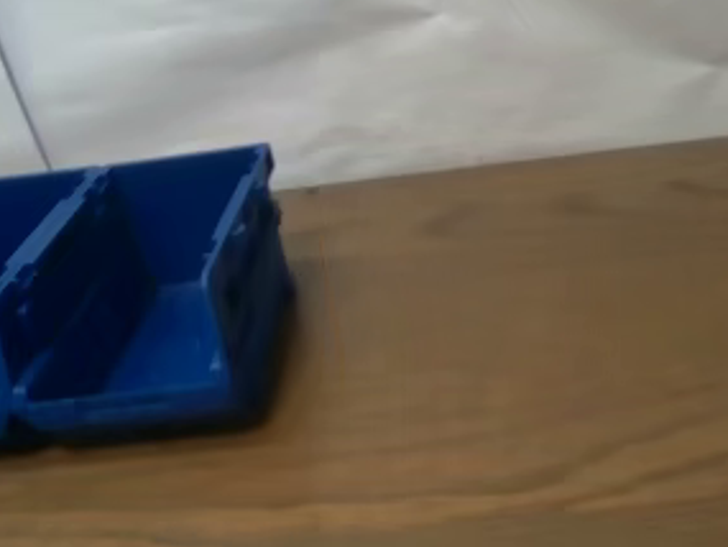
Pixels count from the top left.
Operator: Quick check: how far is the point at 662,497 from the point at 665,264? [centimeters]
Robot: 17.7 centimeters
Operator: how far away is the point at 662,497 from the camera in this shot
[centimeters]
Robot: 30.7 centimeters
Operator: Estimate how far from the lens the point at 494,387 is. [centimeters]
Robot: 38.7 centimeters
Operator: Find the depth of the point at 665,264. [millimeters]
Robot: 450 millimeters
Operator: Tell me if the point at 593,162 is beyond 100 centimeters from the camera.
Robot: no
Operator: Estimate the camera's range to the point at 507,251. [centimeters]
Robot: 49.5 centimeters
